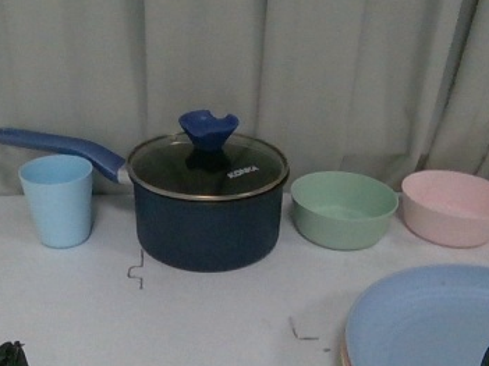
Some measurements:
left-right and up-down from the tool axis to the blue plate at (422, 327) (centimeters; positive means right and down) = 19.4, 24.6
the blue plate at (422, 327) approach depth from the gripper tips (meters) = 0.299
